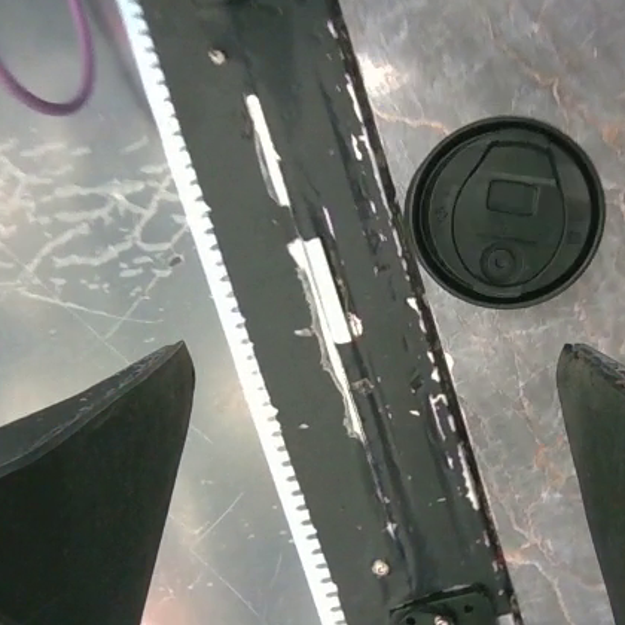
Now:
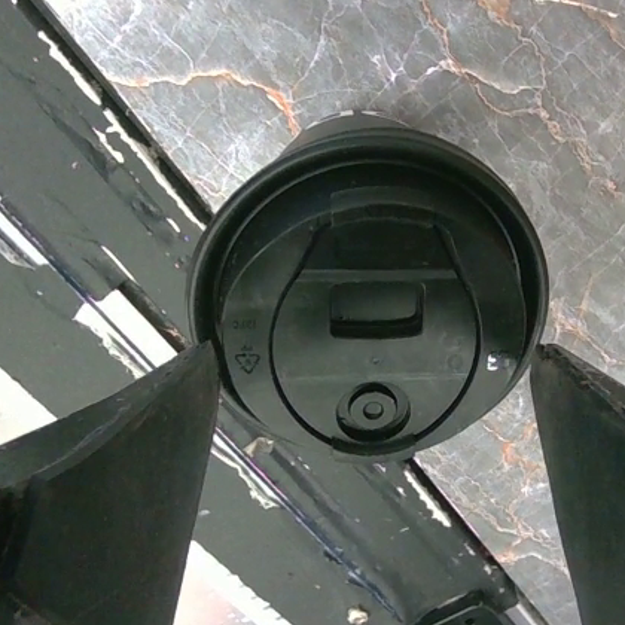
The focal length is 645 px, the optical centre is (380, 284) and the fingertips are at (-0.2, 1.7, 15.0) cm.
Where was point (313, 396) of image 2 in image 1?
[470, 243]
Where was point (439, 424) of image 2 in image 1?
[528, 285]
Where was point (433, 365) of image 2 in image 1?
[538, 236]
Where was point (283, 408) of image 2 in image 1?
[453, 248]
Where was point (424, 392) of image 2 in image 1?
[530, 254]
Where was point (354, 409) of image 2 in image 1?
[490, 259]
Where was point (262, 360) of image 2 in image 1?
[448, 216]
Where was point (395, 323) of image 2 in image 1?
[519, 210]
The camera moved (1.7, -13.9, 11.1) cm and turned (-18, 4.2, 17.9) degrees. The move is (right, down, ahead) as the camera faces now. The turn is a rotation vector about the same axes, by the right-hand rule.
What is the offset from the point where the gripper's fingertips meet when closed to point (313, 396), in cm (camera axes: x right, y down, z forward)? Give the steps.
Same point in image 1: (470, 243)
Lens distortion: small
With the camera's turn undone = (470, 243) rotated by (18, -4.2, -17.9) degrees = (376, 12)
Parallax in y = 12 - 396 = -384 px
Pixels from centre = 12 - 284 = -272 px
Depth = (focal length × move down - pixels from centre × move ahead) / parallax = (645 × (-13.9) - (-272) × 11.1) / (-384) = (-8965.5 - (-3019.2)) / (-384) = -5946.3 / (-384) = 15.5 cm
Right of the camera = (x - centre x) × depth / focal length = (313 - 380) × 15.5 / 645 = -1.6 cm
Down from the camera = (y - centre y) × depth / focal length = (396 - 284) × 15.5 / 645 = 2.7 cm
Offset = (right, down, depth) - fingertips = (-1.6, 2.7, 15.5) - (-0.2, 1.7, 15.0) = (-1.4, 1.0, 0.5) cm
If I closed now, would that point be between the fingertips? maybe
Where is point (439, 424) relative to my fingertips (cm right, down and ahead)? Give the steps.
Same point in image 1: (528, 285)
Lens distortion: small
With the camera's turn undone = (528, 285) rotated by (18, -4.2, -17.9) degrees = (447, 39)
Parallax in y = 39 - 424 = -385 px
Pixels from centre = 39 - 284 = -245 px
Depth = (focal length × move down - pixels from centre × move ahead) / parallax = (645 × (-13.9) - (-245) × 11.1) / (-385) = (-8965.5 - (-2719.5)) / (-385) = -6246 / (-385) = 16.2 cm
Right of the camera = (x - centre x) × depth / focal length = (439 - 380) × 16.2 / 645 = 1.5 cm
Down from the camera = (y - centre y) × depth / focal length = (424 - 284) × 16.2 / 645 = 3.5 cm
Offset = (right, down, depth) - fingertips = (1.5, 3.5, 16.2) - (-0.2, 1.7, 15.0) = (1.7, 1.8, 1.2) cm
If I closed now, would that point be between the fingertips? no
